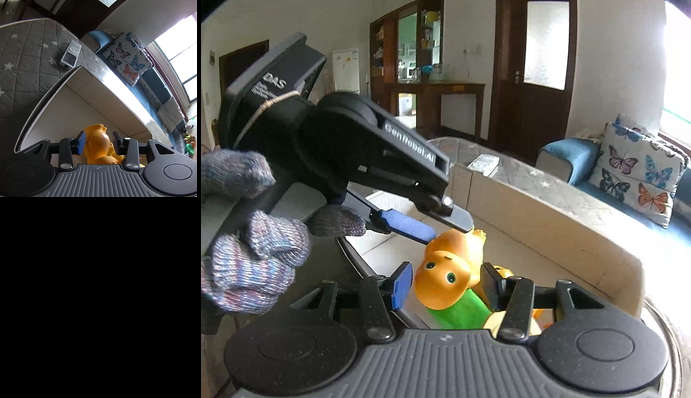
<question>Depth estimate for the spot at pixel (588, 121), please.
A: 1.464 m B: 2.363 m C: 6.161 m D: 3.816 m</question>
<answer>A</answer>
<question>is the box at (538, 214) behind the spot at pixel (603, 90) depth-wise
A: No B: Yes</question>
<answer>A</answer>
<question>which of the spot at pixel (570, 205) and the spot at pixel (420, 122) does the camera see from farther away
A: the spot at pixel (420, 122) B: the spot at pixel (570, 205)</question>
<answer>A</answer>
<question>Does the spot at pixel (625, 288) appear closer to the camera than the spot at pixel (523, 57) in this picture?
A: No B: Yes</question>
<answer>B</answer>
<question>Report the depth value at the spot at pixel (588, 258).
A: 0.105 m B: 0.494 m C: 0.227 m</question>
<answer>C</answer>
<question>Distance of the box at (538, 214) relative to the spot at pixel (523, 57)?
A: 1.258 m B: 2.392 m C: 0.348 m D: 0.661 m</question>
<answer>B</answer>
